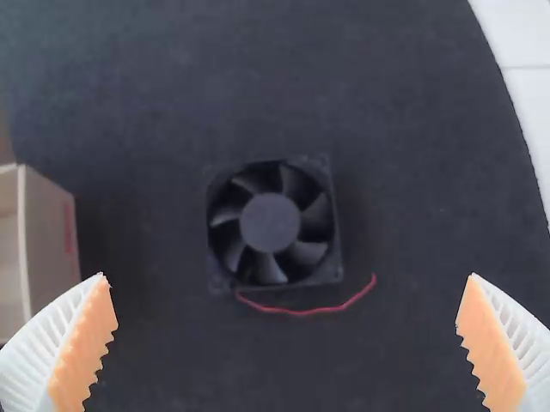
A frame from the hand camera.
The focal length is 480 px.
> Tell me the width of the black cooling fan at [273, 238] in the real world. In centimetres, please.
around 8.9 cm
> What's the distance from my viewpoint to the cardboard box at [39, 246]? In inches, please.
around 11.7 in
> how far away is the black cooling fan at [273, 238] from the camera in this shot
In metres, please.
around 0.328 m
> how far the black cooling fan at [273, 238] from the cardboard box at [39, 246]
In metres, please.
around 0.171 m
